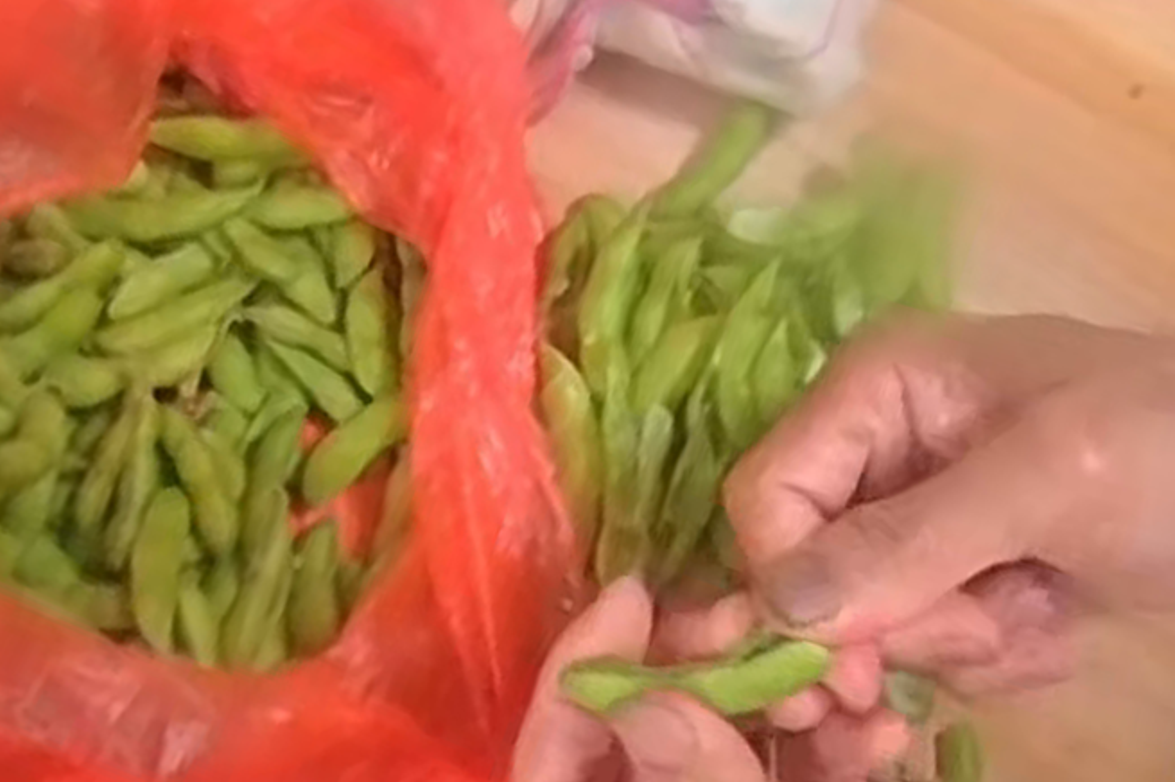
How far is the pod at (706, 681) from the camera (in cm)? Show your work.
Edge pixels: (563, 693), (832, 655)
Real size ≈ 5.3 cm
Size in the image = √((832 - 563)² + (693 - 655)²) = 272 px
Focal length ≈ 1420 px
Depth = focal length × real size / size in the image = 1420 × 5.3 / 272 = 27.7 cm
